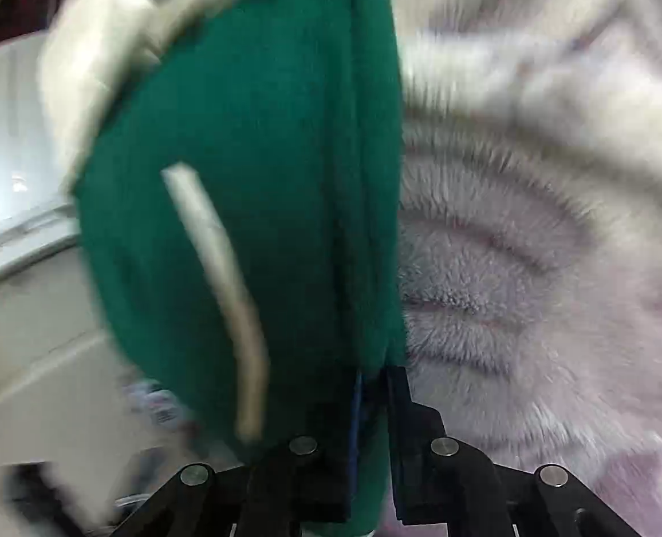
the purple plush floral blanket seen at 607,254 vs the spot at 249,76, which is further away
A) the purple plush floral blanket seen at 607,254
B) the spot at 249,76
B
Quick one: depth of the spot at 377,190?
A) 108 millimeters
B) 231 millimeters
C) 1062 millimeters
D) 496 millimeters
A
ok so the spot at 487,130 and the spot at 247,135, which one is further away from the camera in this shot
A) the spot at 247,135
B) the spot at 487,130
A
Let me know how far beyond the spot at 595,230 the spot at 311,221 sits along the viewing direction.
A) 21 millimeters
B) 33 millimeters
B
